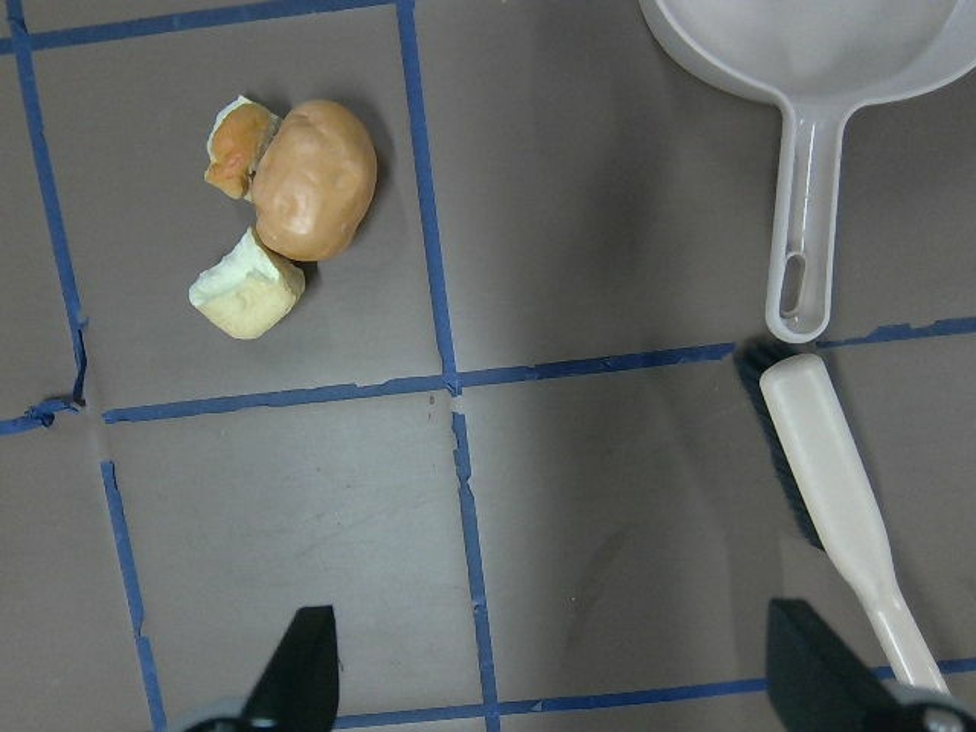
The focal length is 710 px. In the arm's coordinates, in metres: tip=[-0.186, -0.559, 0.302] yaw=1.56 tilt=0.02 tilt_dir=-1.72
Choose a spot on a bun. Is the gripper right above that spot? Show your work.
Bun: pixel (313, 179)
Going straight down, the gripper lands at: (523, 403)
Gap right in the picture ≈ -0.117 m
Gap up in the picture ≈ 0.139 m
Picture right, in the arm's axes = (cos(yaw), sin(yaw)) = (cos(1.56), sin(1.56)) = (0.011, 1.000)
Picture up, in the arm's axes = (-sin(yaw), cos(yaw)) = (-1.000, 0.011)
Move = gap right * picture right + gap up * picture up = -0.117 * (0.011, 1.000) + 0.139 * (-1.000, 0.011) = (-0.140, -0.115) m
Target = tip + move = (-0.186, -0.559) + (-0.140, -0.115) = (-0.326, -0.674) m
Distance to move = sqrt((-0.140)^2 + (-0.115)^2) = 0.181 m
Lined up (within 0.02 m)? 0.181 >= 0.02, so no
